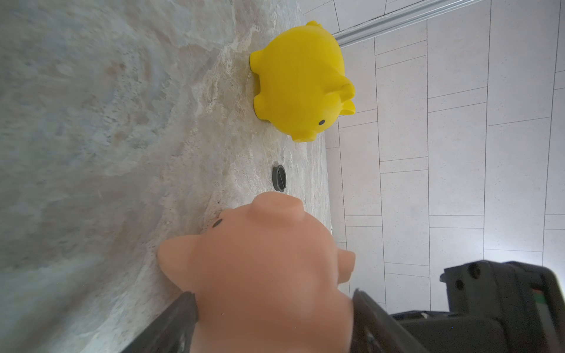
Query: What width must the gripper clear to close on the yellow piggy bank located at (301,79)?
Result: 0.107 metres
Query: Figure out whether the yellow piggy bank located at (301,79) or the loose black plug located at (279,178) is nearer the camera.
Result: The yellow piggy bank
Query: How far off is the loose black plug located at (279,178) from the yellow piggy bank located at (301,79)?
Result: 0.124 metres
